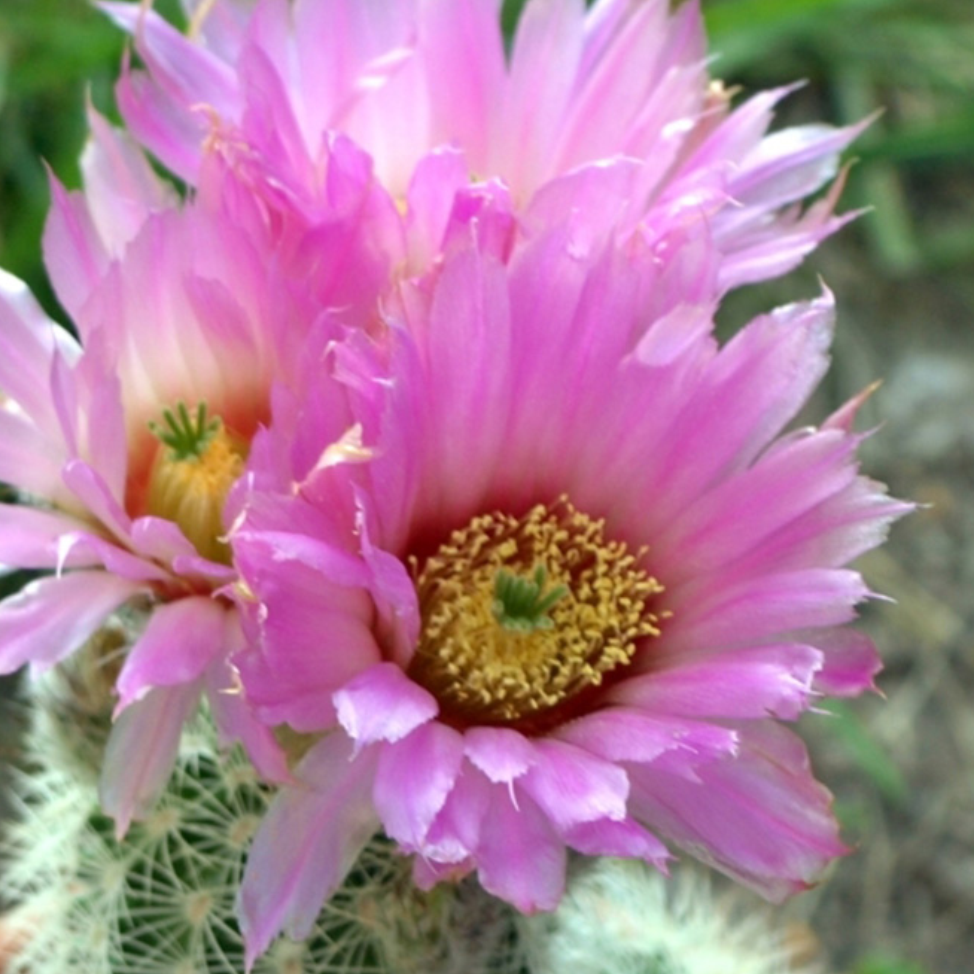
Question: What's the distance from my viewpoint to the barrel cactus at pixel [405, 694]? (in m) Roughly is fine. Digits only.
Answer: 0.25

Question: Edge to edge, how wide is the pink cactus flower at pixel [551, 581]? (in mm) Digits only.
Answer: 69

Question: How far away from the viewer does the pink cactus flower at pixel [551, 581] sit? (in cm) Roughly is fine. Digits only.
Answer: 27

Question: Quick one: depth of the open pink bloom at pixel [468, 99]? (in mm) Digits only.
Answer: 274

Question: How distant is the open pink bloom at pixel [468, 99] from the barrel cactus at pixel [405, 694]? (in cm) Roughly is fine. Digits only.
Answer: 6

